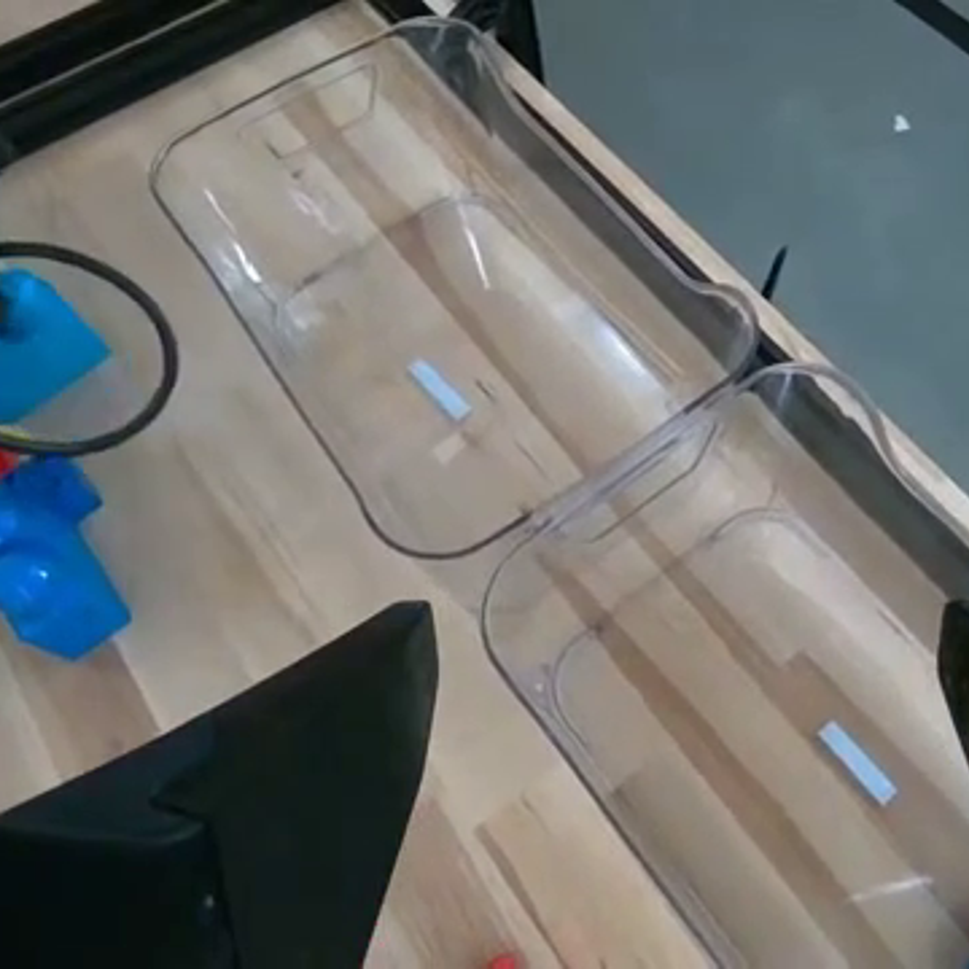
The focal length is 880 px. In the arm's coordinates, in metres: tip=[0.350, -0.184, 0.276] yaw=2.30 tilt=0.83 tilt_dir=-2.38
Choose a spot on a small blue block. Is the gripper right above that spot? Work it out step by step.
Small blue block: pixel (12, 536)
Going straight down, the gripper lands at: (666, 845)
Error right in the picture ≈ -0.274 m
Error up in the picture ≈ 0.115 m
Picture right, in the arm's axes = (cos(yaw), sin(yaw)) = (cos(2.30), sin(2.30)) = (-0.666, 0.746)
Picture up, in the arm's axes = (-sin(yaw), cos(yaw)) = (-0.746, -0.666)
Move = error right × picture right + error up × picture up = -0.274 × (-0.666, 0.746) + 0.115 × (-0.746, -0.666) = (0.097, -0.281) m
Target = tip + move = (0.350, -0.184) + (0.097, -0.281) = (0.447, -0.465) m
Length of the move = √(0.097² + (-0.281)²) = 0.297 m
Lined up (within 0.02 m)? 0.297 ≥ 0.02, so no
